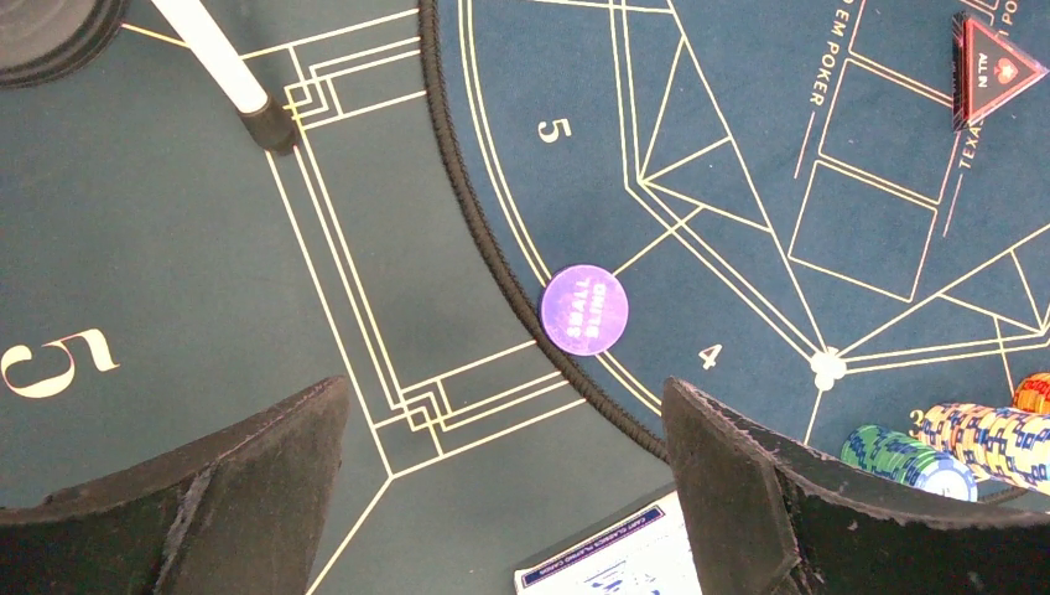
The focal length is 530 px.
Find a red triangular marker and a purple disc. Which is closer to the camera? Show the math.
Red triangular marker: pixel (997, 71), depth ≈ 32.0 cm
Purple disc: pixel (585, 298), depth ≈ 27.9 cm
Comparison: 27.9 < 32.0
Answer: purple disc
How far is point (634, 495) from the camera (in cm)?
29.6
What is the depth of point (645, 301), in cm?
29.0
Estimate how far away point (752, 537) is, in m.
0.09
